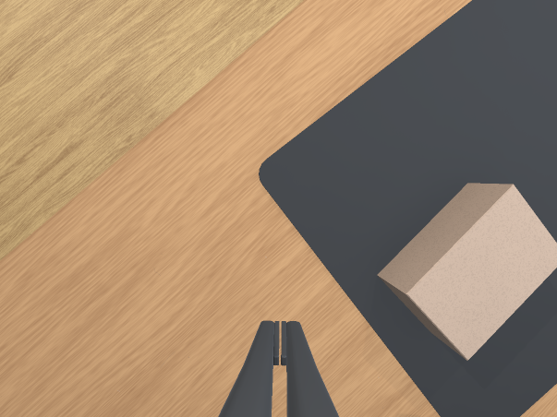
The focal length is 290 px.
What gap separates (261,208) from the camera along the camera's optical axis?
0.23 metres

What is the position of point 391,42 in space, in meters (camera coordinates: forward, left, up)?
(0.234, -0.092, 0.136)

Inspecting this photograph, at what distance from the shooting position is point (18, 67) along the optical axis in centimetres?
83.6

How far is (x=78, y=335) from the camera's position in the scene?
0.22 m

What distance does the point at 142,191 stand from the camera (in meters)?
0.21

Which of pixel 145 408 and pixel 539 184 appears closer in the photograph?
pixel 145 408

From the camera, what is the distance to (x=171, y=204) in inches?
8.66

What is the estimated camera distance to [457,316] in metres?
0.22

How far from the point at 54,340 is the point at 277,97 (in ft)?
0.83

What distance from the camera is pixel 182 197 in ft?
0.72

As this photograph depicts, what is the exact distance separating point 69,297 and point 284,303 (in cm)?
16.6

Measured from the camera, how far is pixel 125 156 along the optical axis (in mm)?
211

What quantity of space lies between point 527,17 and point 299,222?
0.876 ft

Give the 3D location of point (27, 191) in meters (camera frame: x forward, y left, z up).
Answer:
(0.875, 0.775, 0.054)

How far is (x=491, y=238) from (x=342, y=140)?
135 mm
